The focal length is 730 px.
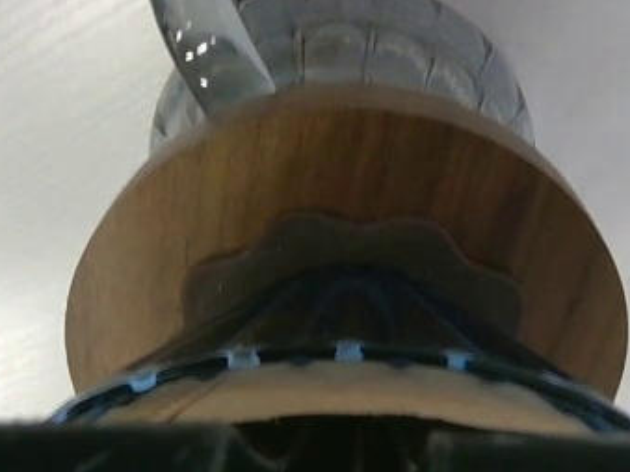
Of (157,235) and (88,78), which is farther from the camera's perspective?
(88,78)

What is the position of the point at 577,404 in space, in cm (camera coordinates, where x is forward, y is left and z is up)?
(8.3, -3.0, -1.9)

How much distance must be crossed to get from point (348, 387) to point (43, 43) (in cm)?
17.5

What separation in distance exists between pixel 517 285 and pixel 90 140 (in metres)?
0.157

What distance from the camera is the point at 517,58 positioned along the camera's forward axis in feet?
0.689

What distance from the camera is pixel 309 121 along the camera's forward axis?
4.35 inches

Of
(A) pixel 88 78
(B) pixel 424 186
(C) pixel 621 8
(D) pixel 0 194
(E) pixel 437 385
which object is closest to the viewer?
(E) pixel 437 385

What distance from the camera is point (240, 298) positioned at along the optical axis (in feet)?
0.396

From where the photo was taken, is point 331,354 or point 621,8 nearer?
point 331,354

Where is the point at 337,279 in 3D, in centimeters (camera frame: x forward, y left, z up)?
(11.3, -0.4, -0.7)

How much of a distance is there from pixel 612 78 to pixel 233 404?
176 millimetres

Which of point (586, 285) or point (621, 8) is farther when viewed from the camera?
point (621, 8)

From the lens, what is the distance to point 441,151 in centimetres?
11.2

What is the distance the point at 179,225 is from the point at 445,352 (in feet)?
0.156

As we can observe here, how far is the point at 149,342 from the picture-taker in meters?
0.126

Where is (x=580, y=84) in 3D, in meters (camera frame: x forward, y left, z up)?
(0.212, -0.081, 0.046)

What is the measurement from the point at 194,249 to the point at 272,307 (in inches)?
0.73

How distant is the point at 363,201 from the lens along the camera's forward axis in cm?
11.5

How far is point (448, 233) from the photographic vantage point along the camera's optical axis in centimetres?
11.7

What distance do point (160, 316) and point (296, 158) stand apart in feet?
0.116

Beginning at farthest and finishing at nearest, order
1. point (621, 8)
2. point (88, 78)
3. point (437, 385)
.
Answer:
point (88, 78) > point (621, 8) > point (437, 385)

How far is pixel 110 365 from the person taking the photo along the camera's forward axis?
12.7 cm

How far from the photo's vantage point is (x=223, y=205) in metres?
0.116
